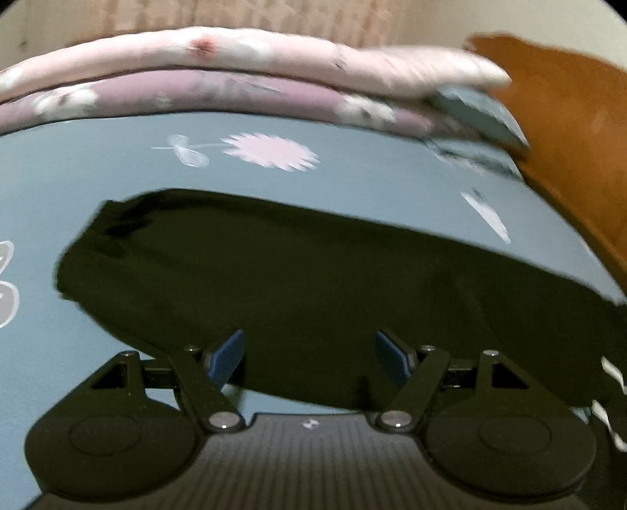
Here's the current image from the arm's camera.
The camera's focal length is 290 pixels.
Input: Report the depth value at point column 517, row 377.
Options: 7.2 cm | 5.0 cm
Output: 7.2 cm
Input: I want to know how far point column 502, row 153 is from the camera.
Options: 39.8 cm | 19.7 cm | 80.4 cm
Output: 80.4 cm
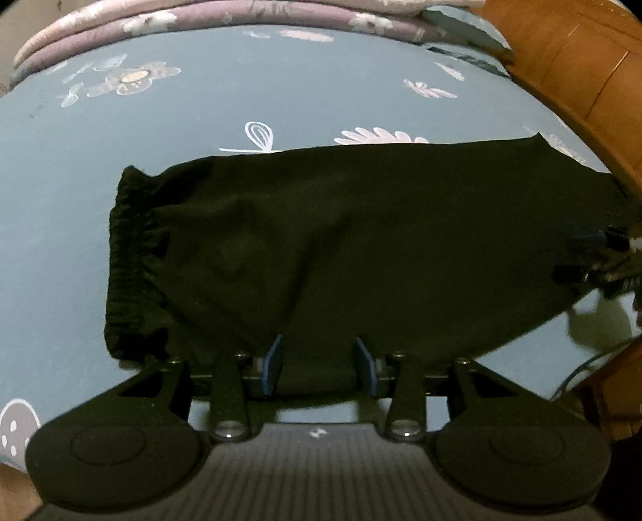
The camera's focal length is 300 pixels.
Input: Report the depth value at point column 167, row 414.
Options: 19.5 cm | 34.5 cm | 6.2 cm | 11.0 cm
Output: 6.2 cm
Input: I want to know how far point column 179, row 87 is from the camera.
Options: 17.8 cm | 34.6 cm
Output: 34.6 cm
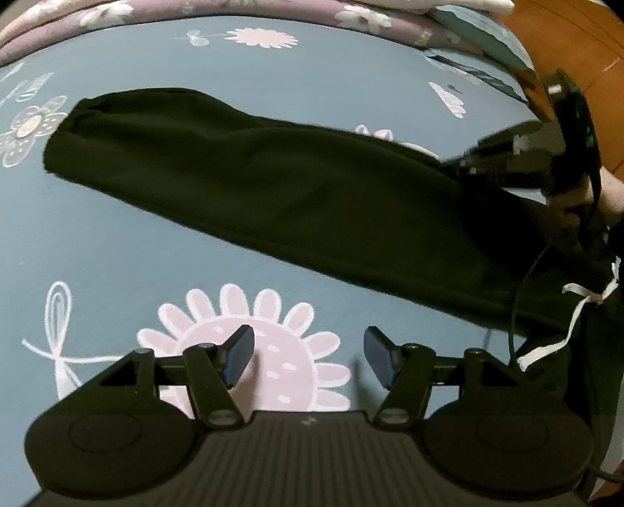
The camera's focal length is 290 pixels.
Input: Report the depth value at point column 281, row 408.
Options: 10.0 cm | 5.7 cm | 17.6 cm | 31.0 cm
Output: 17.6 cm
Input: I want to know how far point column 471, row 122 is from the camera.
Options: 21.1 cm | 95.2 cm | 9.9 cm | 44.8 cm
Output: 44.8 cm
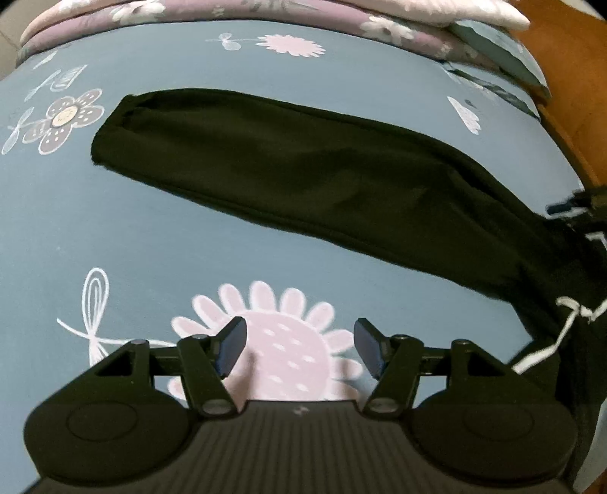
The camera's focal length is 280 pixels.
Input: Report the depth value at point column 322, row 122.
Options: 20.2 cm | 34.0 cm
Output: 34.0 cm
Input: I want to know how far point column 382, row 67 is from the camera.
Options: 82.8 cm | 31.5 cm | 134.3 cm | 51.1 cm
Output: 51.1 cm
